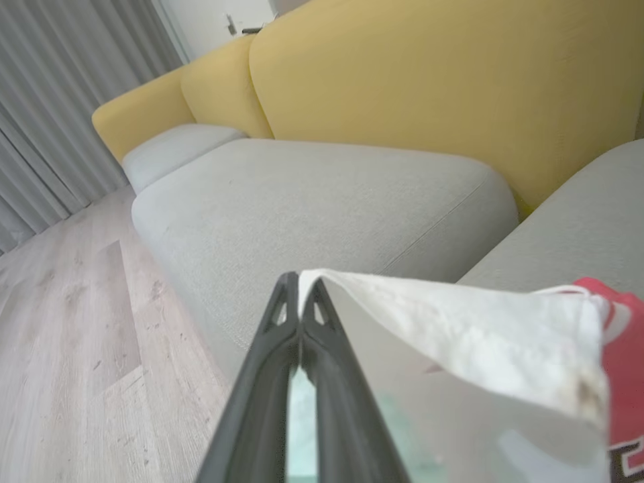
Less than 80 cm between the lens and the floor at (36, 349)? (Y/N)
N
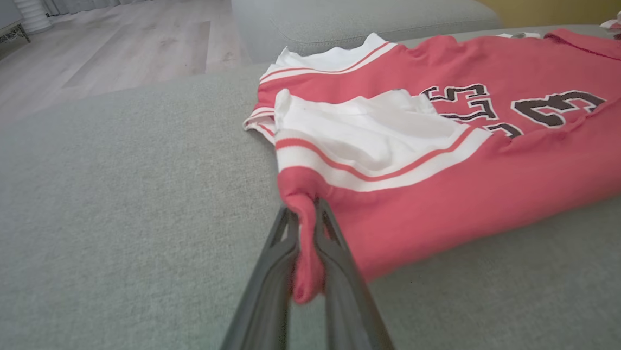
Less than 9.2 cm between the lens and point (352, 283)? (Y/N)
Y
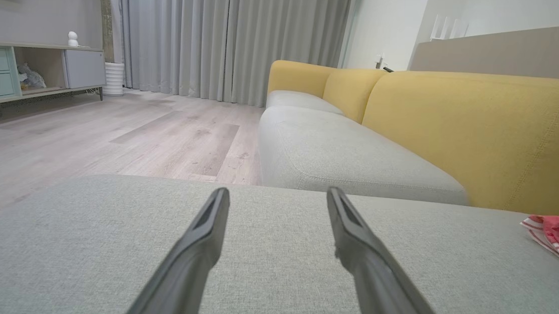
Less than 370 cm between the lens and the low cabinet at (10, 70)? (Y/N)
Y
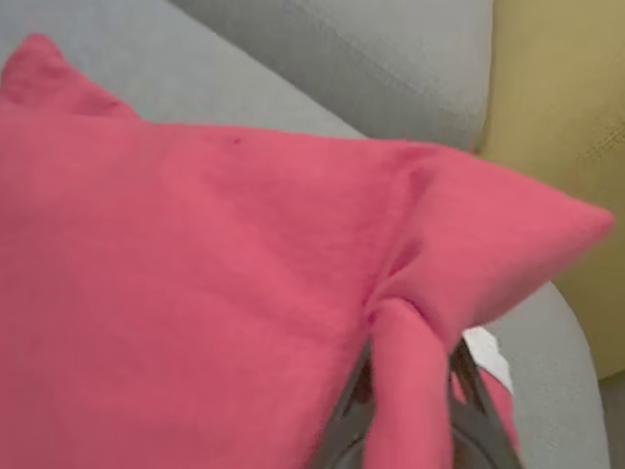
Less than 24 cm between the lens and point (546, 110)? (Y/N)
N
